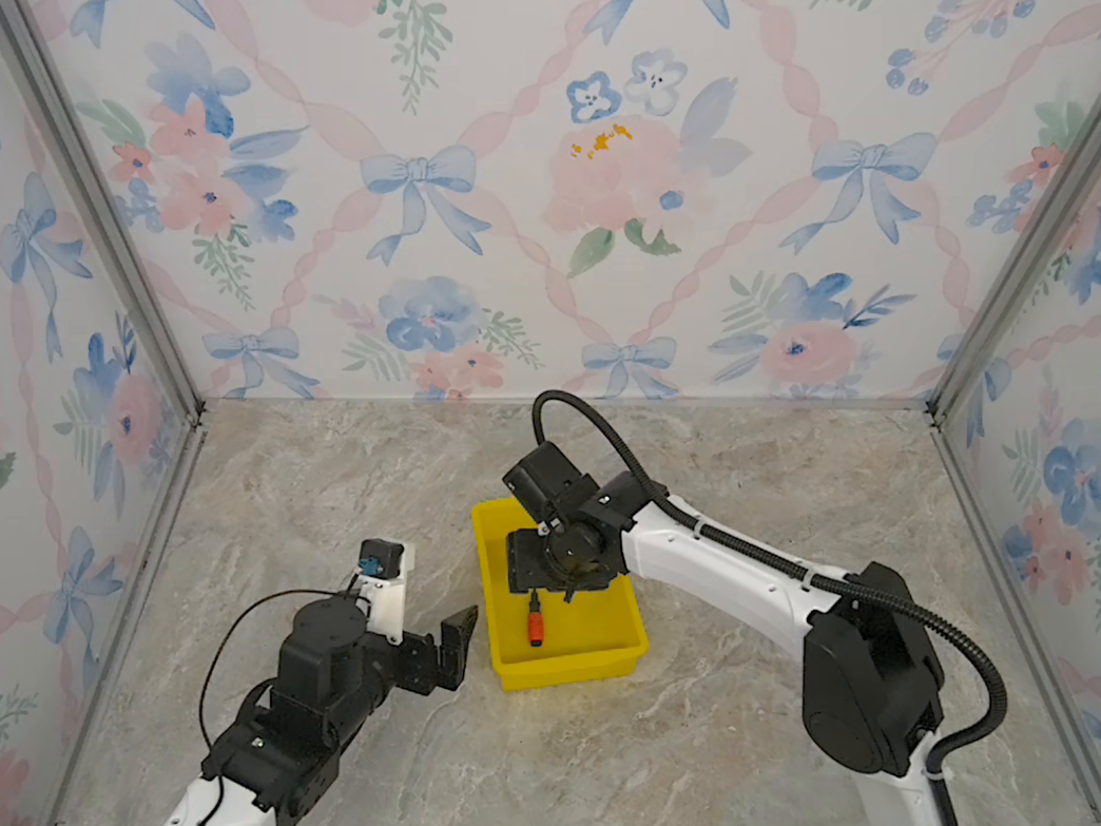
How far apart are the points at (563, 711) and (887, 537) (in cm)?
51.1
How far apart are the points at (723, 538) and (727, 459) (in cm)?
56.9
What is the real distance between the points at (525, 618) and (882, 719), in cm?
50.7
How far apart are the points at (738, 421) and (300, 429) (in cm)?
67.1
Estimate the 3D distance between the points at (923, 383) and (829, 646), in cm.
87.8
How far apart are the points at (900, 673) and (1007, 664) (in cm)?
50.8
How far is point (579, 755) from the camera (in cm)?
88.8
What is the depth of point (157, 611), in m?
1.002
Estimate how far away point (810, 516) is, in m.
1.096
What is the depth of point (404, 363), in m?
1.205
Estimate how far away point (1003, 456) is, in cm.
111.3
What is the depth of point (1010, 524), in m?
1.102
